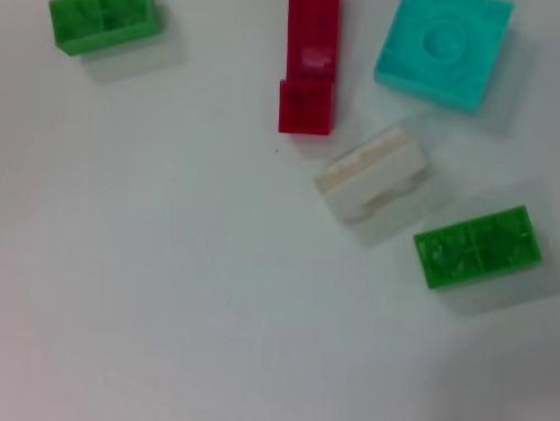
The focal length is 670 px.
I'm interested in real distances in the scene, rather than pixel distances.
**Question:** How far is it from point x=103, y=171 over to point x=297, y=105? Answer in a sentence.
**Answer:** Point x=297, y=105 lies at a distance from point x=103, y=171 of about 6.7 centimeters.

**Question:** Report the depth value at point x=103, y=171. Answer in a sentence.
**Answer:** Looking through the camera, point x=103, y=171 is about 21.8 centimeters away.

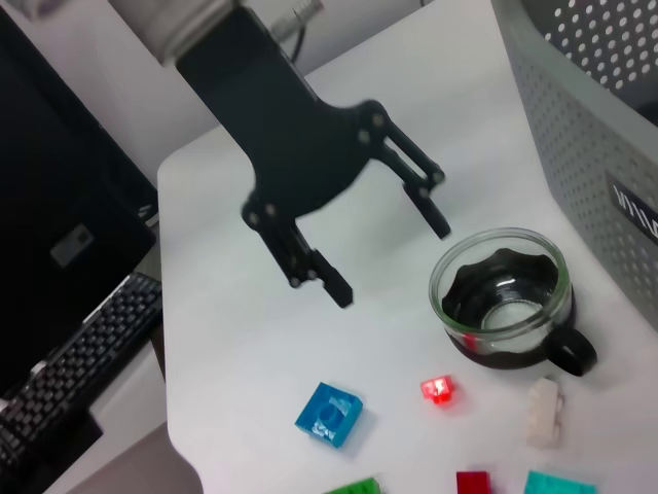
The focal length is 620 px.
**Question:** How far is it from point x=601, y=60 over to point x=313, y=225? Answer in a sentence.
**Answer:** Point x=313, y=225 lies at a distance from point x=601, y=60 of about 24.8 centimeters.

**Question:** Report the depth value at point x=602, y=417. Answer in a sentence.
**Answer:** Looking through the camera, point x=602, y=417 is about 31.8 centimeters away.

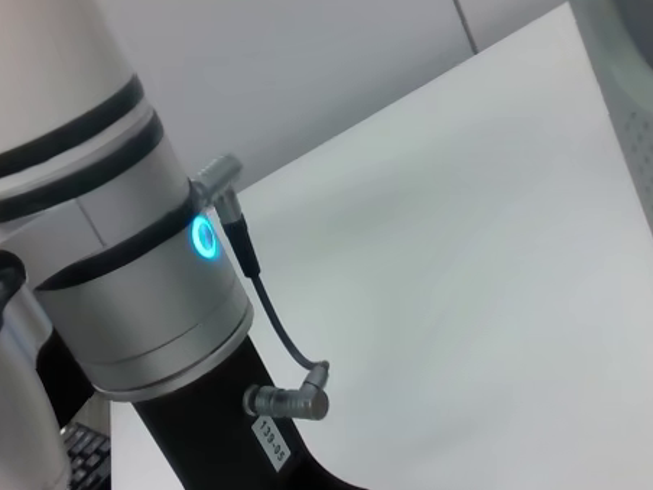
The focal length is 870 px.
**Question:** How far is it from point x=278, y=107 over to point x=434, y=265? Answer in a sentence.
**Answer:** Point x=434, y=265 lies at a distance from point x=278, y=107 of about 27.8 centimeters.

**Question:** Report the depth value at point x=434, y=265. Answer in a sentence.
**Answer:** Looking through the camera, point x=434, y=265 is about 52.5 centimeters away.

